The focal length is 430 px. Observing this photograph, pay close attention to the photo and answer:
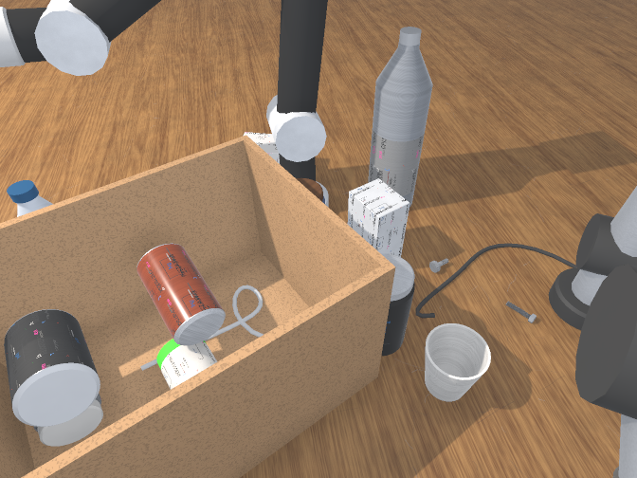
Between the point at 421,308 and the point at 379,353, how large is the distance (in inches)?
5.97

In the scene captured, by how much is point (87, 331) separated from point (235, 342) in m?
0.210

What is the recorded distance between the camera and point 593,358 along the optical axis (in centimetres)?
23.3

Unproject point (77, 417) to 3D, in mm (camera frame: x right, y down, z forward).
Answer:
(-271, 201, 492)

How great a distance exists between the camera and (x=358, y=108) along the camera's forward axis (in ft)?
3.577

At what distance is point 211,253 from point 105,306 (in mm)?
163

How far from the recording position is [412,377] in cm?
57.0

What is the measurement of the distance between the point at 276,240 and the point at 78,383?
31.1 centimetres

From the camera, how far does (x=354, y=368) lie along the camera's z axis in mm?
506

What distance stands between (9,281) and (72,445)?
206 mm

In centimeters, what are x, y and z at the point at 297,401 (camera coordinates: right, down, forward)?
(-2.2, 17.4, 46.3)

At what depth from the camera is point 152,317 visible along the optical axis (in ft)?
2.115

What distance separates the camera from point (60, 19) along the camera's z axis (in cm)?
53.1

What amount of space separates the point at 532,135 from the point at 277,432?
87.2 centimetres

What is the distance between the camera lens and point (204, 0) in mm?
1734

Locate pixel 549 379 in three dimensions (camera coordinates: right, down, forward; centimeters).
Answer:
(30.5, 18.6, 56.4)

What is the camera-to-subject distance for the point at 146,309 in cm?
65.5

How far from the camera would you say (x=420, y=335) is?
616mm
